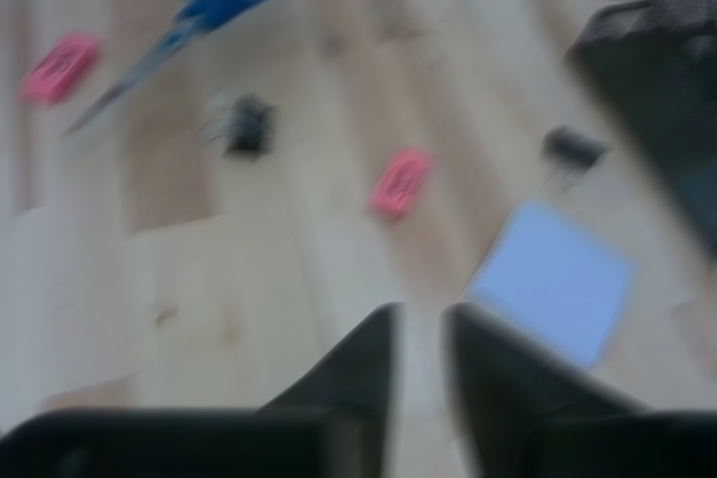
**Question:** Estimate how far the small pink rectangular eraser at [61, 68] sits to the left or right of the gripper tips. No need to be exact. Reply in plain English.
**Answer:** Roughly 8 in left for the small pink rectangular eraser at [61, 68].

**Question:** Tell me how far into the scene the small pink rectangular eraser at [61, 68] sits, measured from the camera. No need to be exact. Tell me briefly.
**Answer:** Roughly 10 in.

